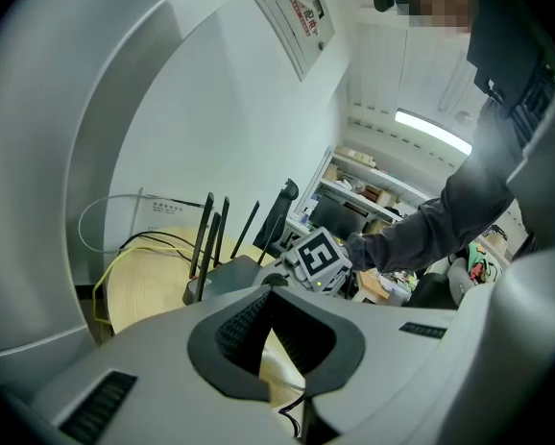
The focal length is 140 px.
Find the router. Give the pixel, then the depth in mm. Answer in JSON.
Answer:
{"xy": [229, 274], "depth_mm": 348}

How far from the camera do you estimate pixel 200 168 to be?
478mm

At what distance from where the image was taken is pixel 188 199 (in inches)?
19.79

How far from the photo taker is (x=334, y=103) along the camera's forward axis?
154.0cm

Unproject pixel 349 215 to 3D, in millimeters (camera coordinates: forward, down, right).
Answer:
(1687, -75, 883)

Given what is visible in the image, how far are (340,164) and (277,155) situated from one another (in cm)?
176.5

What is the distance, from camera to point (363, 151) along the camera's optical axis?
96.13 inches

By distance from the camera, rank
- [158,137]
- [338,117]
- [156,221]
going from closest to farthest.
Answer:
[158,137]
[156,221]
[338,117]

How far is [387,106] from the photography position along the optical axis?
5.077 ft

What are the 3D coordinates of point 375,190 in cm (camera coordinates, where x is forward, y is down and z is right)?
(202.9, -48.6, 157.5)

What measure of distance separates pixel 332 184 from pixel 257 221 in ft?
4.993

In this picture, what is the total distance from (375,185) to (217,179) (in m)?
2.428

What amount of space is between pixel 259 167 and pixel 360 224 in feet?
4.746

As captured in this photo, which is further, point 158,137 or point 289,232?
point 289,232

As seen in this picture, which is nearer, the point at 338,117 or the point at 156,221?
the point at 156,221

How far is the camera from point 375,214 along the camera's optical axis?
6.726 feet

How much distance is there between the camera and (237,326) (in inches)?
2.72

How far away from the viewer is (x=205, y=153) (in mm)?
458
